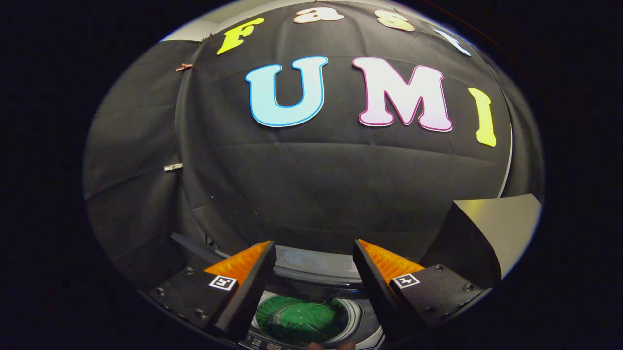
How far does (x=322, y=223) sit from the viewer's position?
0.615m

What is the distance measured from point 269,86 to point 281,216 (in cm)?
59.0

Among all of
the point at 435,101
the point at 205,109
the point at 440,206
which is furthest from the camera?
the point at 205,109

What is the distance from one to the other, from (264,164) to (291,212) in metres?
0.243

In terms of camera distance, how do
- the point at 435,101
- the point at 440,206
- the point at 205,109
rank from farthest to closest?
the point at 205,109 → the point at 440,206 → the point at 435,101

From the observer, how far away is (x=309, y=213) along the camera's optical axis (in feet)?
1.999

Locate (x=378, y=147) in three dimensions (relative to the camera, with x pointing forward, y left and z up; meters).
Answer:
(0.478, -0.203, 0.129)

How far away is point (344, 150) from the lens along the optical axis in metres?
0.504

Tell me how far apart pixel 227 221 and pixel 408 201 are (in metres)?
0.867

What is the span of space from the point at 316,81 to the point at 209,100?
1.660 feet

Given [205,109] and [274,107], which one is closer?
[274,107]

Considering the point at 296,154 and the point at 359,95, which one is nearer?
the point at 359,95

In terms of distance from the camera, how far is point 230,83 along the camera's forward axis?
18.96 inches

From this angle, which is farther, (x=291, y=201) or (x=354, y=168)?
(x=291, y=201)

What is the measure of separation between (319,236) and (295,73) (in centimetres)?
73.9

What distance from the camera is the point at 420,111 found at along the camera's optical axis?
40.0cm

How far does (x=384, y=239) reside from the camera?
0.588 metres

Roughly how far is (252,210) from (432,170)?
2.490 feet

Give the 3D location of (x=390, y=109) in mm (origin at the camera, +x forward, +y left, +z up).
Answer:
(425, -241, 270)

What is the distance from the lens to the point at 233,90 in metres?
0.491

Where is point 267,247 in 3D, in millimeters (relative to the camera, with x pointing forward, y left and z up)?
(130, 44, -69)

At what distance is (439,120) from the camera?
389mm

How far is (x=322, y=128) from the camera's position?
0.492 m
